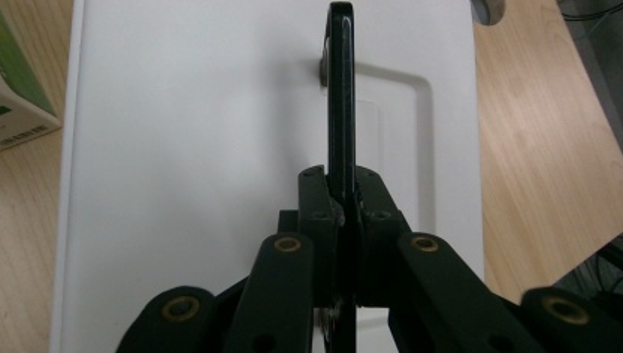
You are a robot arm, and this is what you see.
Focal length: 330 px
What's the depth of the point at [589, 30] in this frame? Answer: 1.277 m.
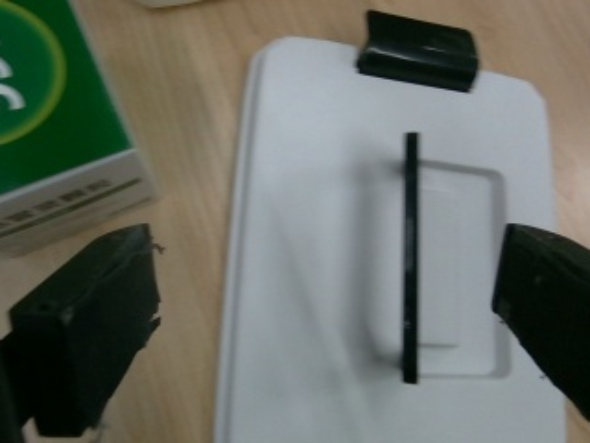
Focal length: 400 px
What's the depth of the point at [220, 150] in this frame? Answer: 0.219 m.
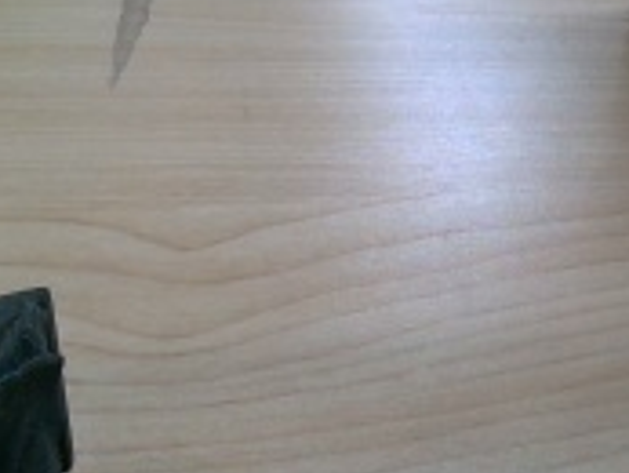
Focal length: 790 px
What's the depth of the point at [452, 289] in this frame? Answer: 0.166 m.
